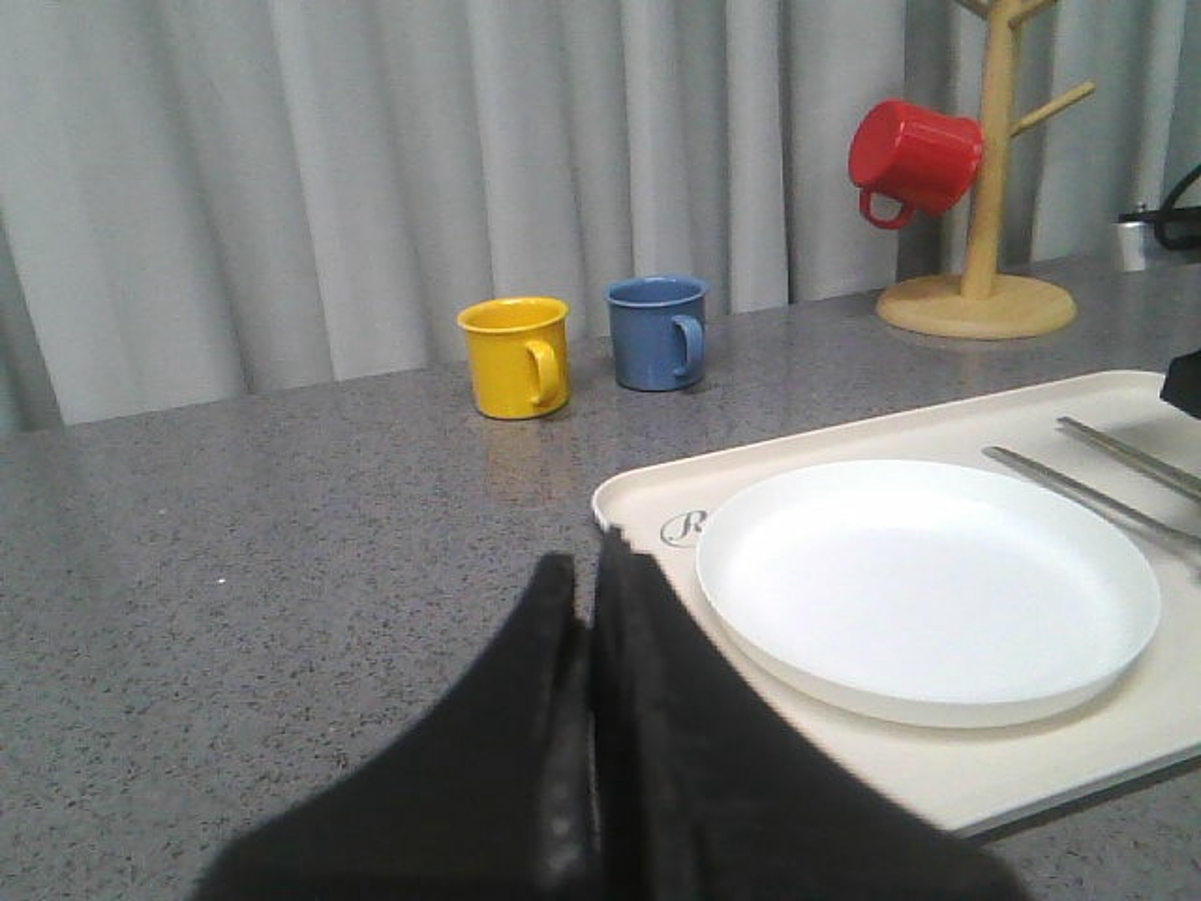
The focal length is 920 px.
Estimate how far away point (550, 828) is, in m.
0.064
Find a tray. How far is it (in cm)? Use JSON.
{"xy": [972, 779], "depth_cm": 30.8}
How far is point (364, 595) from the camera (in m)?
0.445
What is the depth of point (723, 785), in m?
0.068
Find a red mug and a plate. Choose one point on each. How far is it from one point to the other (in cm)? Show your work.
Red mug: pixel (914, 154), depth ≈ 66.9 cm
Plate: pixel (914, 592), depth ≈ 40.4 cm
Difference across the image ≈ 27.8 cm
Depth difference = 66.9 - 40.4 = 26.5 cm
Straight-line distance = √(difference across the image² + depth difference²) = √(27.8² + 26.5²) = 38.4 cm
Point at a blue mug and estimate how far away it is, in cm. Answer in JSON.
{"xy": [657, 310], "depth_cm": 63.4}
